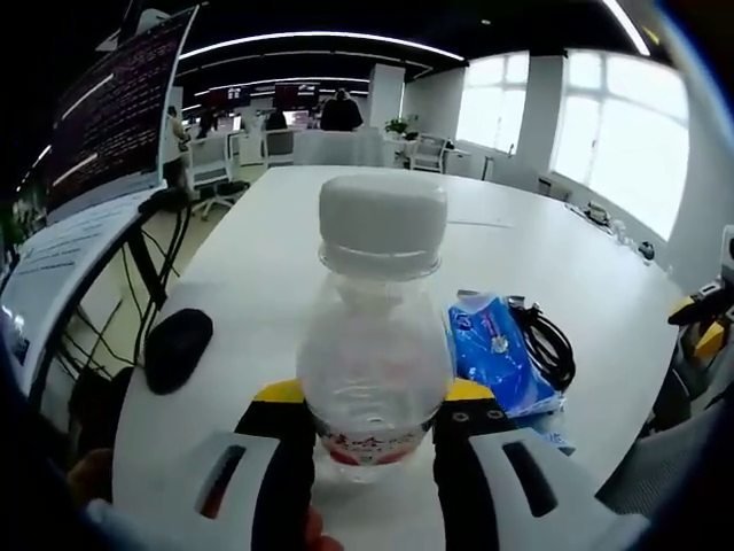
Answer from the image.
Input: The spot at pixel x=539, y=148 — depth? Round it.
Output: 7 feet.
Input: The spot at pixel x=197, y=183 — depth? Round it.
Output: 6 feet.
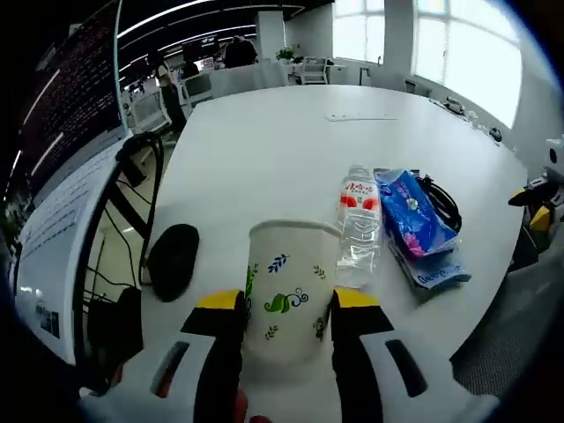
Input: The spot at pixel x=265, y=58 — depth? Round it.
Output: 13 feet.
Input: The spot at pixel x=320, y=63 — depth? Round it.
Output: 8 feet.
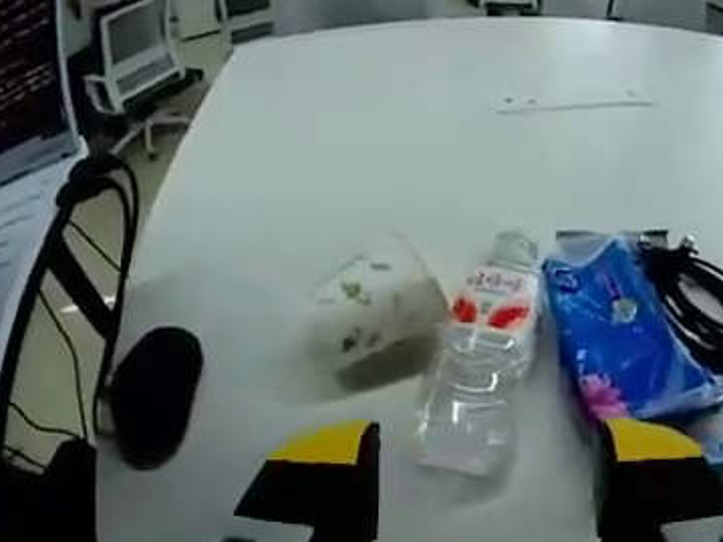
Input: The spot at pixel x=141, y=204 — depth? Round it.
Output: 6 feet.
